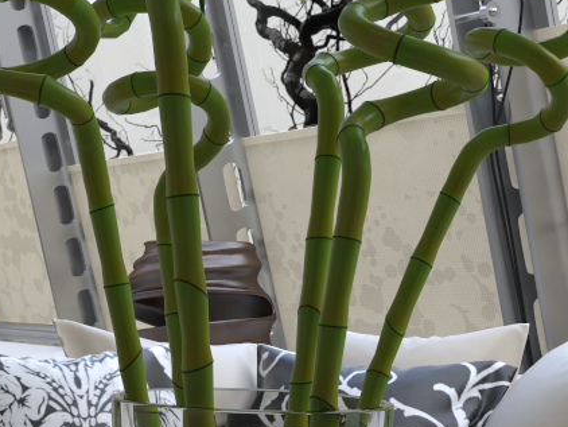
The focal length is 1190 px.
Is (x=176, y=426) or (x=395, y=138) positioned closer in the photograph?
(x=176, y=426)

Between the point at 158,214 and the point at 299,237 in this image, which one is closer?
the point at 158,214

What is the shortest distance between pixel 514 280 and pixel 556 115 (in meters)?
3.28

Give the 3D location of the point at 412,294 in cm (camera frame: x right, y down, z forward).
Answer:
(9, 6, 88)

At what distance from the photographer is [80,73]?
248 inches

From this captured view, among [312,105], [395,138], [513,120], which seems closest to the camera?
[513,120]

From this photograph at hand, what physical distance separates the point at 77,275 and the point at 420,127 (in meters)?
2.76

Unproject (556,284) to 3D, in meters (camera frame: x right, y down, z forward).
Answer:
(0.90, 0.24, 4.11)

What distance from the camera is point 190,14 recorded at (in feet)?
3.15

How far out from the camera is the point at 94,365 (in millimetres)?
2428

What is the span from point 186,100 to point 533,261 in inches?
134

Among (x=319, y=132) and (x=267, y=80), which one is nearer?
(x=319, y=132)

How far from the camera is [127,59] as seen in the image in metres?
5.94

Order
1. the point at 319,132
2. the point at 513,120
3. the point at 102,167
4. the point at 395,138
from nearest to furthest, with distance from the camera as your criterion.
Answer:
the point at 102,167, the point at 319,132, the point at 513,120, the point at 395,138

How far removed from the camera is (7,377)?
2316 millimetres

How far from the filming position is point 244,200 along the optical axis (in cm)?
537

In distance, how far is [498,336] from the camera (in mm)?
2930

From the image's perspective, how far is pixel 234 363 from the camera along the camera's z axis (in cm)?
282

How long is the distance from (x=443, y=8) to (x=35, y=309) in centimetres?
370

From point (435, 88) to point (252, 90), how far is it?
4.49 meters

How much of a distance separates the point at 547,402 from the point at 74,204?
4.52 metres

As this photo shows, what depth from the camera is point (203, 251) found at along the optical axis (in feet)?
13.8

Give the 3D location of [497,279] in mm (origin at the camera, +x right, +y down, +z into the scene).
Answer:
(702, 221, 4079)
